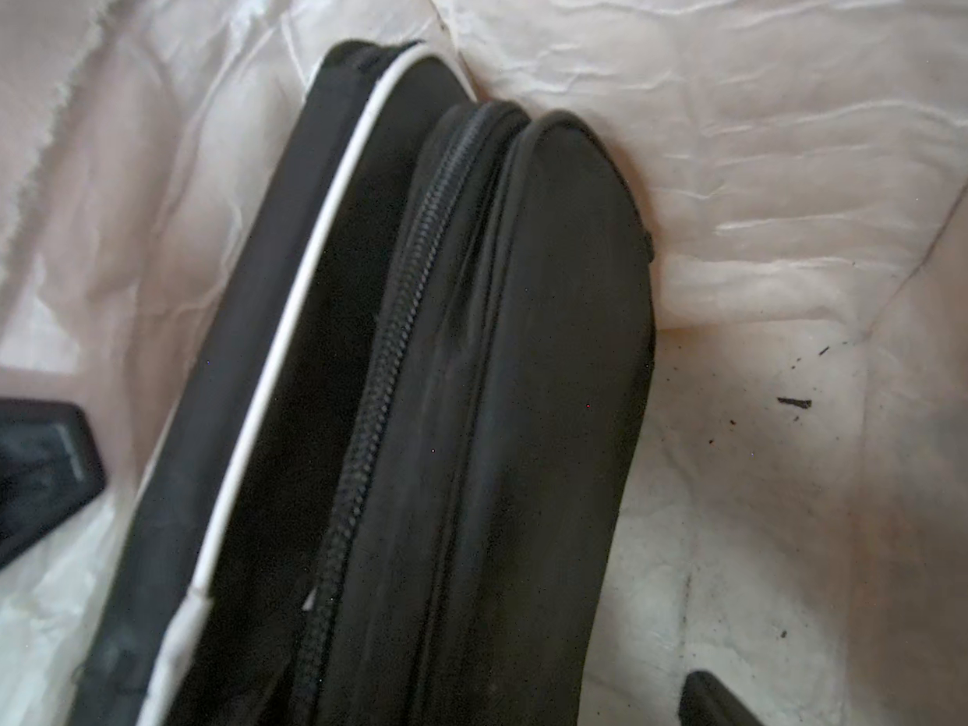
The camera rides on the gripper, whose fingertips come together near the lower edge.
Based on the wrist camera, what up or down move of the end effector aligns it with the black zippered case located at (487, 423)? Round it.
4cm up.
Is the black zippered case located at (487, 423) still farther away than 2cm along the line the tool tip is pointing? True or false?
True.
